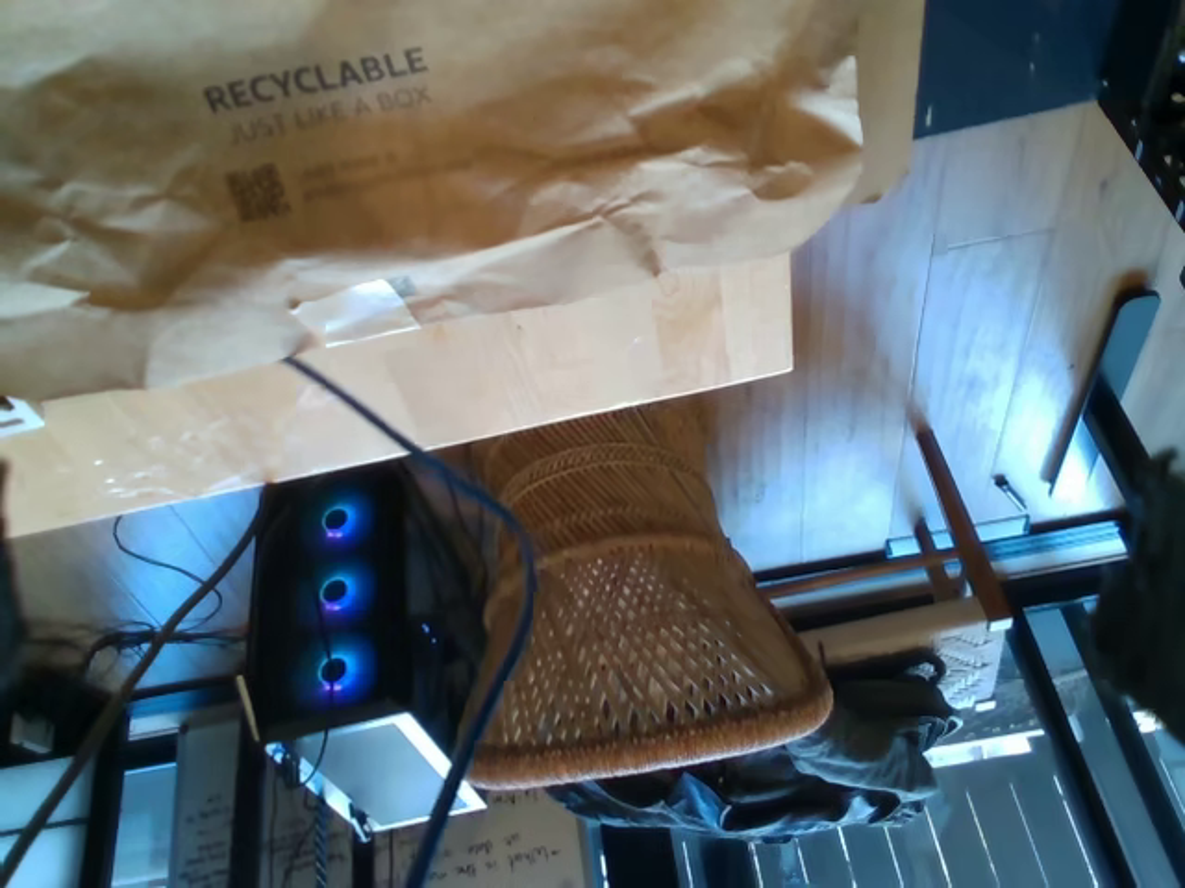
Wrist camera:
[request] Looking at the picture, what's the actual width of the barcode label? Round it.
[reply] About 2 cm
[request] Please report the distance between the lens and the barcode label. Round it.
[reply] About 51 cm
